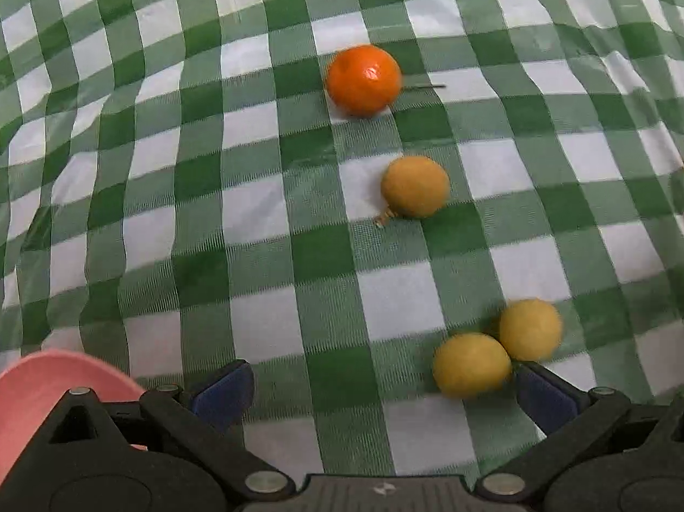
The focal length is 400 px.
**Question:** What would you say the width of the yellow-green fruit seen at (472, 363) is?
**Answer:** 0.029 m

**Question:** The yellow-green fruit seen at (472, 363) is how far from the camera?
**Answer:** 0.144 m

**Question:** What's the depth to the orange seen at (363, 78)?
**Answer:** 0.183 m

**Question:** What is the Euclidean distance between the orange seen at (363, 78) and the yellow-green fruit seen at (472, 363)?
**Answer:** 0.140 m

